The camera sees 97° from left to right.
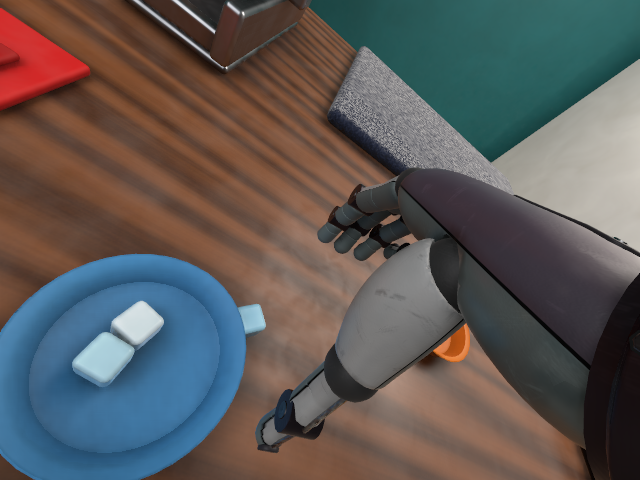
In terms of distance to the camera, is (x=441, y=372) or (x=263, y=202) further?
(x=441, y=372)

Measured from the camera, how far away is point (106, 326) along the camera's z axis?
7.82 inches

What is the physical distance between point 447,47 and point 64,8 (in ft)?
11.304

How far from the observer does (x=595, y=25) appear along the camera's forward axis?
2.532 metres

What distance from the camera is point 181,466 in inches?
7.35

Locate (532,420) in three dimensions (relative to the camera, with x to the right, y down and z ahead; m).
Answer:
(0.326, 0.277, 0.433)

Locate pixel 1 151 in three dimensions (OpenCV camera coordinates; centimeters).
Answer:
(-24.6, -6.8, 21.8)

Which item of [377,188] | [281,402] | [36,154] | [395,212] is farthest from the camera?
[36,154]

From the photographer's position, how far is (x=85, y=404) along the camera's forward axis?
174 millimetres

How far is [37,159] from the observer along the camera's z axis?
0.230 meters

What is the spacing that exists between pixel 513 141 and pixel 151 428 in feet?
13.752

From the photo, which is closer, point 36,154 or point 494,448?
point 36,154

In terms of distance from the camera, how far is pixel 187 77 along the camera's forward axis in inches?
15.02

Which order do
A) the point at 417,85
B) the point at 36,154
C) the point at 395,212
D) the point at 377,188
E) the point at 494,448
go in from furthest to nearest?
the point at 417,85 → the point at 494,448 → the point at 36,154 → the point at 395,212 → the point at 377,188

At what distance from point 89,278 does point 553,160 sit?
3.359 meters

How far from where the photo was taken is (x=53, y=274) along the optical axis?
0.653 feet

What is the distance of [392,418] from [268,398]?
0.469ft

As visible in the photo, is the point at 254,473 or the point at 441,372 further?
the point at 441,372

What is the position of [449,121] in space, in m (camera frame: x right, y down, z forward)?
(1.539, -1.408, 3.358)

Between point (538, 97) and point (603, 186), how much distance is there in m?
1.483

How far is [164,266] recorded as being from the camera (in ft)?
0.730

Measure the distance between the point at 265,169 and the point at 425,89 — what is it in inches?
136.24

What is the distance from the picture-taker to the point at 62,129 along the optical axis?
0.253m
